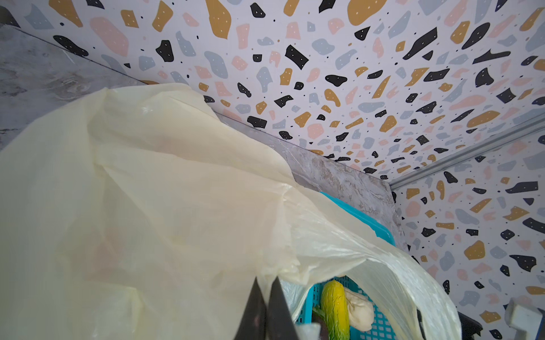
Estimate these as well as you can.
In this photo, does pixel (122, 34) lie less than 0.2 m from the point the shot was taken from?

Nope.

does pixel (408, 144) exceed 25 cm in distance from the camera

Yep.

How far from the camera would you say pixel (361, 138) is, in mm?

599

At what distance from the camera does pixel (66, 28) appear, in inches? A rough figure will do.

13

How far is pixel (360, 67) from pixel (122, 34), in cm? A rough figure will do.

47

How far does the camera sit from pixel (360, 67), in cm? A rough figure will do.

41

